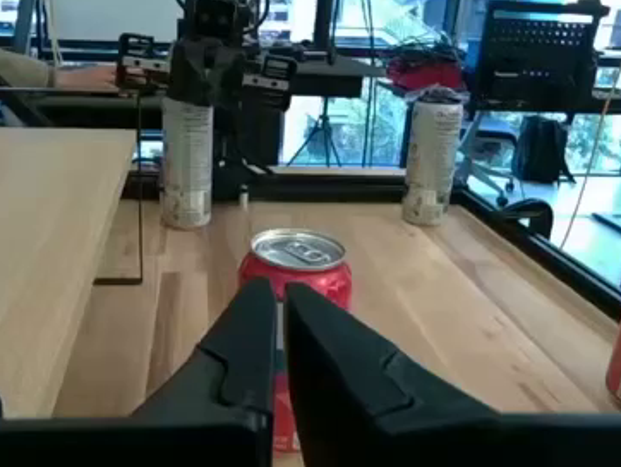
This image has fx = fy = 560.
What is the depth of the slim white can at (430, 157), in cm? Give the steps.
Physical span ≈ 5.5 cm
Opposite edges: (409, 156), (456, 159)
Span in pixels = √((456 − 409)² + (159 − 156)²) = 47 px
Distance from the camera = focal length × physical span / span in pixels = 560 × 5.5 / 47 = 65.5 cm
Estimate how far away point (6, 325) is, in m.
0.176
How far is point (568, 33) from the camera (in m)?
2.271
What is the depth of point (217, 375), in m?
0.067
